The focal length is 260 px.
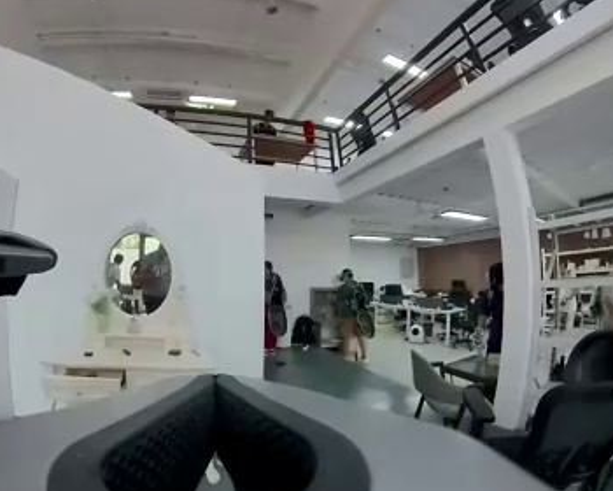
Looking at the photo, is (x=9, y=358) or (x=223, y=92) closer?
(x=9, y=358)

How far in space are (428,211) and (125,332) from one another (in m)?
5.62

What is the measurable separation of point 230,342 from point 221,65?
6.51 meters

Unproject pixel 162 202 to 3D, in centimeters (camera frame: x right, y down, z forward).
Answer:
(-103.7, -32.3, 171.4)

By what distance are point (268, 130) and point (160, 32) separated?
344.2 centimetres

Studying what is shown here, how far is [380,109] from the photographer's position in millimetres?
3992

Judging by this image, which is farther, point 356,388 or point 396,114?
point 396,114

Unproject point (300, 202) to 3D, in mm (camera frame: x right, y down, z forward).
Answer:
(-83, -696, 4360)

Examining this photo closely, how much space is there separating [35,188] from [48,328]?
108.3 centimetres

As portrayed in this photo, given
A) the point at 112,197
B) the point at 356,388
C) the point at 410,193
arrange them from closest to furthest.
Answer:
the point at 112,197, the point at 356,388, the point at 410,193

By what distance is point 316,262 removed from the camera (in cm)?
575.0

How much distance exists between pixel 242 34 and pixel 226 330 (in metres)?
6.08

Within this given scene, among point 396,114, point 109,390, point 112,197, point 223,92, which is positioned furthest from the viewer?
point 223,92

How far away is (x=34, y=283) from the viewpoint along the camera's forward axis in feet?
3.93

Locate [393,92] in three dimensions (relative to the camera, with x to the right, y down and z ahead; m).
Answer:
(1.389, -2.211, 3.741)

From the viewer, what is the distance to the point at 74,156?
1408 mm

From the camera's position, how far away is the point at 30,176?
1223mm

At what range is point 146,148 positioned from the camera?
1.69m

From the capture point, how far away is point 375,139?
4.36m

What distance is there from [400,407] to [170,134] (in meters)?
3.32

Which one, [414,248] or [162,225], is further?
[414,248]

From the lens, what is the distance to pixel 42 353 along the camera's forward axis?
3.871ft

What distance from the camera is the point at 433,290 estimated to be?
25.313ft
